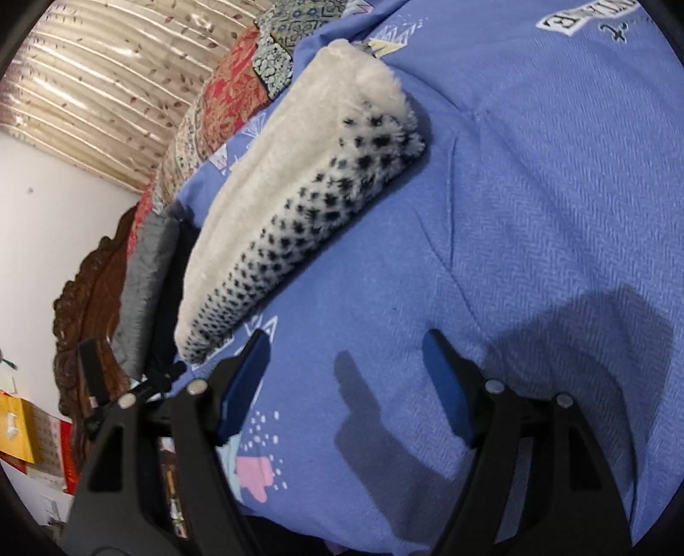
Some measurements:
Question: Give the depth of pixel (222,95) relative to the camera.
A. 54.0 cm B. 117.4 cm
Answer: A. 54.0 cm

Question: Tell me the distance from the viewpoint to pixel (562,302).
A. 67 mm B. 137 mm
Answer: A. 67 mm

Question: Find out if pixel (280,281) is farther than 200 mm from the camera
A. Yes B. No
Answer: A. Yes

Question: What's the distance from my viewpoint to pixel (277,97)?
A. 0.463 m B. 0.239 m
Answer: A. 0.463 m

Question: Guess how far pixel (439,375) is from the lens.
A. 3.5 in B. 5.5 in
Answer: A. 3.5 in

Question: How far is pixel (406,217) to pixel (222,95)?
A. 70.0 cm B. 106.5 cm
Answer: A. 70.0 cm

